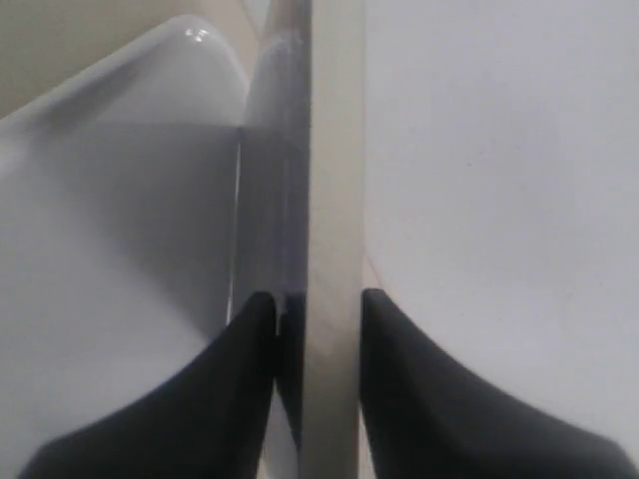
Prompt: What's nearer the fingertips, the book at 334,180 or the tray at 110,220? Tell me briefly.
Response: It would be the book.

